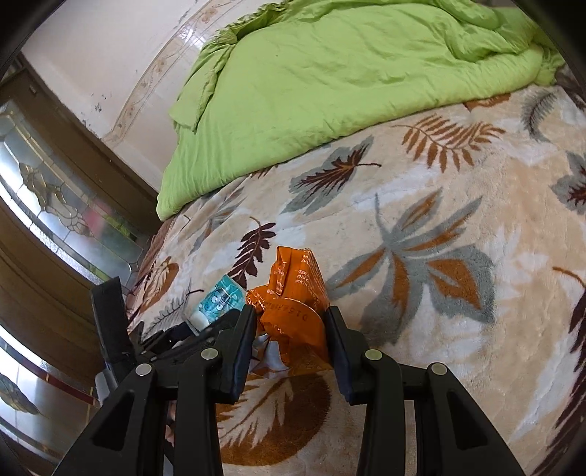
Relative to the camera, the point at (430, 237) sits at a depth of 6.3 in.
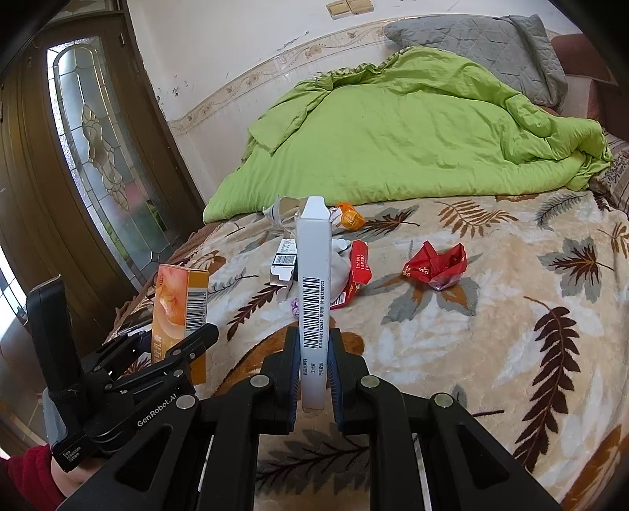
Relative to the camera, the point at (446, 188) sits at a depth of 16.7 in.
